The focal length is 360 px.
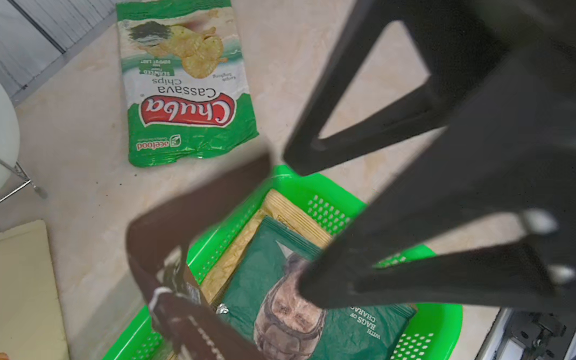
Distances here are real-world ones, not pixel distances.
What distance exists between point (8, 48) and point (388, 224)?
61.5 centimetres

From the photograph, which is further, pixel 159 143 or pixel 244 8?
pixel 244 8

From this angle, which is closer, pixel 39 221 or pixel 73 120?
pixel 39 221

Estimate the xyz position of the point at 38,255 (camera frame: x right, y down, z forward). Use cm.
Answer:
(-31.0, 8.8, 41.2)

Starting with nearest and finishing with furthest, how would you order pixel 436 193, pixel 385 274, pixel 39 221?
pixel 436 193 → pixel 385 274 → pixel 39 221

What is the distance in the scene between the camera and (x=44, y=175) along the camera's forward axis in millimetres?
467

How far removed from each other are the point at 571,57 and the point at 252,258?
0.340 meters

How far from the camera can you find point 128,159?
0.480 meters

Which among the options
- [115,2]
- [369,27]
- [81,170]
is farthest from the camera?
[115,2]

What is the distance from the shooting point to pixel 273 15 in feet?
2.146

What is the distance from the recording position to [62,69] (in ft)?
1.798

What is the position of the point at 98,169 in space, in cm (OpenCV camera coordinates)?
(-26.2, -1.1, 48.1)

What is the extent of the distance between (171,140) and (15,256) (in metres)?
0.239

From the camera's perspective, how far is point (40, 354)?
14.16 inches

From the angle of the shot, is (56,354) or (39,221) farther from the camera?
(39,221)

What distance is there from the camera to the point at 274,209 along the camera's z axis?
1.321 feet

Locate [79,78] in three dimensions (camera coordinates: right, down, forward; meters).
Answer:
(-0.315, -0.139, 0.545)

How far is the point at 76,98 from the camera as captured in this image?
529 millimetres

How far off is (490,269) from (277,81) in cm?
52.4

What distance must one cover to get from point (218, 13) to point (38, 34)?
273mm

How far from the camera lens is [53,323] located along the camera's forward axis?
1.241ft

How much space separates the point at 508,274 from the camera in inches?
3.86

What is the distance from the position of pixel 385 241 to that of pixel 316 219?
34.1cm
